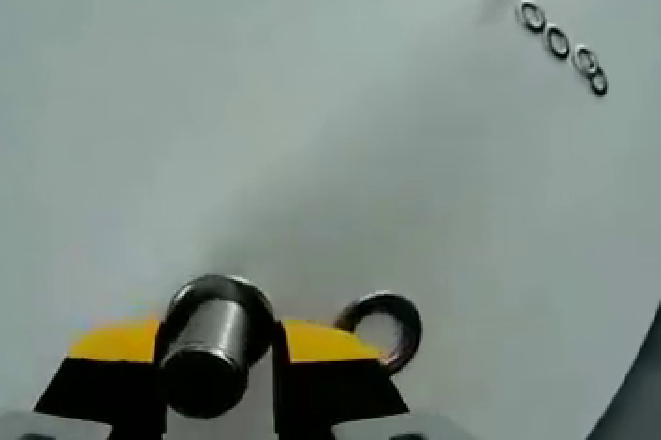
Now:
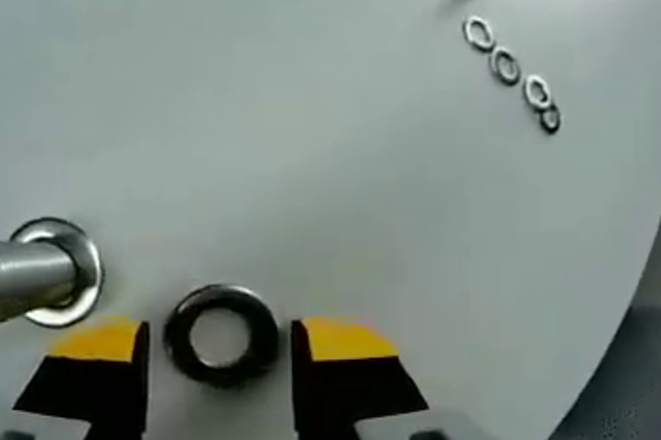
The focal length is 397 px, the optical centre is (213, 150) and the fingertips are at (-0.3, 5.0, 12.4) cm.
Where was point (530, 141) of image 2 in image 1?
[586, 107]
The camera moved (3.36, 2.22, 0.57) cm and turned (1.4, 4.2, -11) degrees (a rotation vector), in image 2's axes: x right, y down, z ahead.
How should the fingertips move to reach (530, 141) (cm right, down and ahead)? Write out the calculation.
Same point in image 1: (586, 107)
Lens distortion: too large to triangulate
Depth: about 14.7 cm
Right of the camera: about 15.4 cm
Down from the camera: about -0.5 cm
From the fingertips = (right, down, depth) - fingertips = (15.4, -0.5, 14.7) - (-0.3, 5.0, 12.4) = (15.7, -5.5, 2.3) cm
Between the fingers? no
